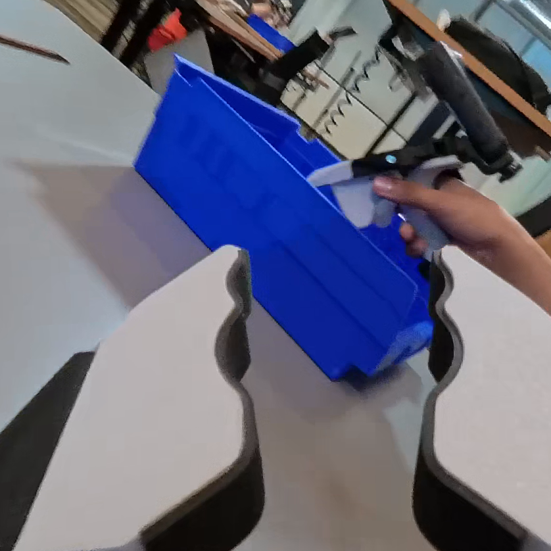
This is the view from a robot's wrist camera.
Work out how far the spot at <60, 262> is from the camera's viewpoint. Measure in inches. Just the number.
12.5
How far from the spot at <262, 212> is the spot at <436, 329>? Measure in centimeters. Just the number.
32.7
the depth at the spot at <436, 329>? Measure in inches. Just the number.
3.9
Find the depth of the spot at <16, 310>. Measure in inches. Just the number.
10.5
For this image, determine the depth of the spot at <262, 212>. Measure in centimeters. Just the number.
41.8
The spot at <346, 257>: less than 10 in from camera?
Nope.
